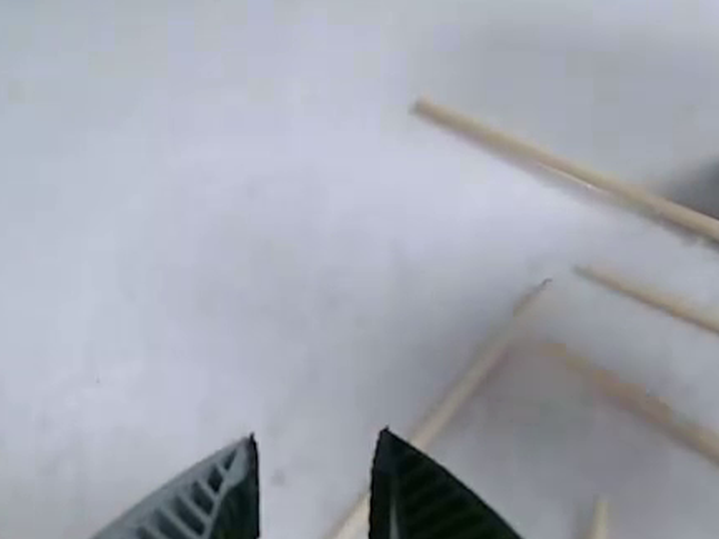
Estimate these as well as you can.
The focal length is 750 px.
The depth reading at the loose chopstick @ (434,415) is 9 inches.
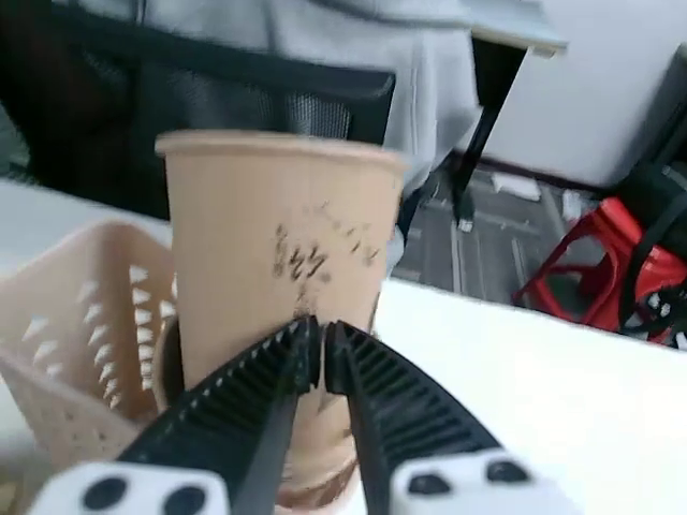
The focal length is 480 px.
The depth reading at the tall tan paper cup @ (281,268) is 5 inches.
